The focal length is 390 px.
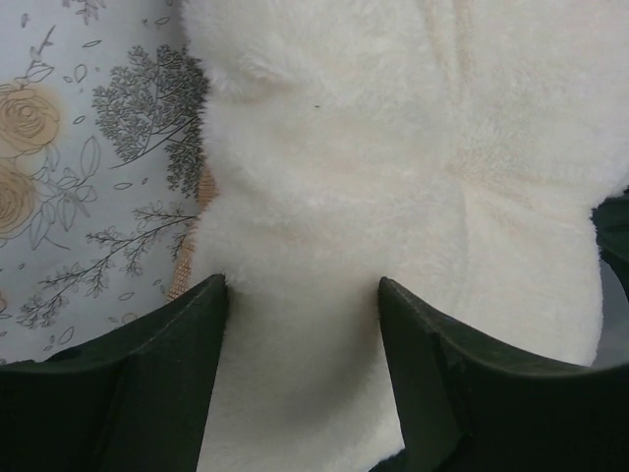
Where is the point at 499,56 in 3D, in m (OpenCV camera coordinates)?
(0.095, -0.090, 0.189)

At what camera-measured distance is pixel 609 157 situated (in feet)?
0.767

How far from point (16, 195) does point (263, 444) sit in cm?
16.4

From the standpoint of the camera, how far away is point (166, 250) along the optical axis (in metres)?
0.224

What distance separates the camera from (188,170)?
220 millimetres

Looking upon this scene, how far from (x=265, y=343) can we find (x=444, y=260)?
89 mm

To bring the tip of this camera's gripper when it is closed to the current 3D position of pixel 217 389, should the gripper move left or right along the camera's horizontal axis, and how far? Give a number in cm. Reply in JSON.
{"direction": "left", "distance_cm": 3.3}

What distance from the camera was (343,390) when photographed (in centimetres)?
15.7

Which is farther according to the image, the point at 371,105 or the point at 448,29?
the point at 448,29

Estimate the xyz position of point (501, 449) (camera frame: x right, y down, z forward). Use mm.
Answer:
(32, 34, 62)

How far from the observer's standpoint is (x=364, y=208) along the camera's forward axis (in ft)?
0.484

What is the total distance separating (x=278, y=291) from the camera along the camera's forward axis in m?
0.140

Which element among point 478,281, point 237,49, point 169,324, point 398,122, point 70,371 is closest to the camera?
point 70,371

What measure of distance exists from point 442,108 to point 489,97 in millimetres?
38

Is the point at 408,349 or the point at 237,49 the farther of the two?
the point at 237,49

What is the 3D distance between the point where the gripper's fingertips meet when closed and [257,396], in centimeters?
4.7

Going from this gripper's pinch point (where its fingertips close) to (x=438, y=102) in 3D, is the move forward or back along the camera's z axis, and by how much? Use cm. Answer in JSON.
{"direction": "forward", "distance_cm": 2.4}

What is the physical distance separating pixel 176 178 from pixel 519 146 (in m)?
0.195

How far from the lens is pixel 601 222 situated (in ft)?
0.958

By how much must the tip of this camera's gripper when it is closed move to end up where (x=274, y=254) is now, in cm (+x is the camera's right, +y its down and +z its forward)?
(-1.0, -1.3, -1.0)

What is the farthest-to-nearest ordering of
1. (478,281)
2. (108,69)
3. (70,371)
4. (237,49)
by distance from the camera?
(478,281)
(108,69)
(237,49)
(70,371)

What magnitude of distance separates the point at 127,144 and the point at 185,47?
6.0cm

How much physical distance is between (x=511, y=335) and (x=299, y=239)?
166 millimetres

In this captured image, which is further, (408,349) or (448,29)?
(448,29)

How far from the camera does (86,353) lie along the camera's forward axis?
0.246 ft

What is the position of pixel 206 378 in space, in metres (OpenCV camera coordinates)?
(-0.031, 0.044, 0.121)

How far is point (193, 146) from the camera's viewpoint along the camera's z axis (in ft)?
0.715
